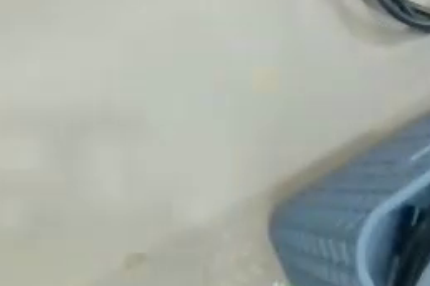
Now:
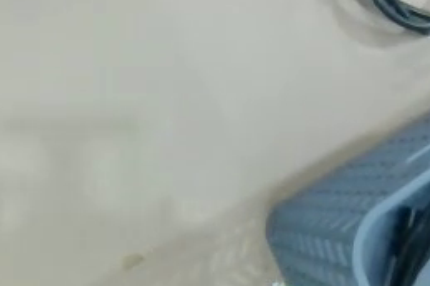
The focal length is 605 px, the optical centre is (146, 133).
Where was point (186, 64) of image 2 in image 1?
[189, 61]
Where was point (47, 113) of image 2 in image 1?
[48, 111]
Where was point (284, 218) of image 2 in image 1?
[287, 217]
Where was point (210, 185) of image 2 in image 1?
[212, 183]
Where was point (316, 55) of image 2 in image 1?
[319, 53]
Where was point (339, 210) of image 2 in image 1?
[343, 209]
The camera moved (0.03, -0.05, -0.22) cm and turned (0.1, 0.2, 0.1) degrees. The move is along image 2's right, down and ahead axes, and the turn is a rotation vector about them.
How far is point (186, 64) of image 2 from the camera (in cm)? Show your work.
Same point in image 1: (189, 61)
Lens distortion: small
With the camera's turn undone = (189, 61) rotated by (-0.1, -0.2, -0.1) degrees = (187, 62)
Disparity in y = 62 - 64 = -2 px, too small to triangulate
Depth by eye ~ 35.8 cm
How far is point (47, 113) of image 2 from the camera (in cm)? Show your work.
Same point in image 1: (48, 111)
Lens distortion: small
With the camera's turn undone = (48, 111) rotated by (-0.1, -0.2, -0.1) degrees = (46, 112)
Disparity in x = 46 - 47 = -1 px, too small to triangulate
Depth by eye ~ 34.2 cm
